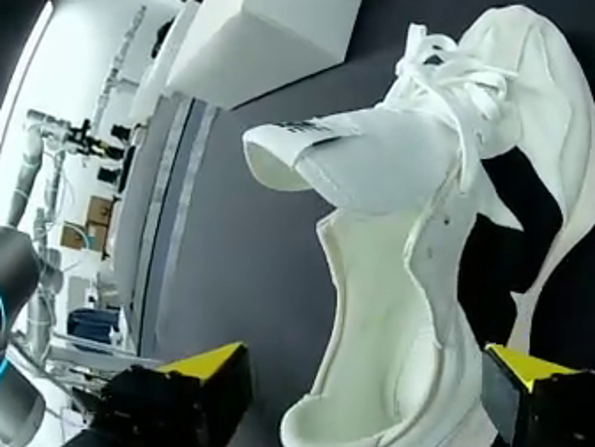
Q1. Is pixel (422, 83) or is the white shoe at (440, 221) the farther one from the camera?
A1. pixel (422, 83)

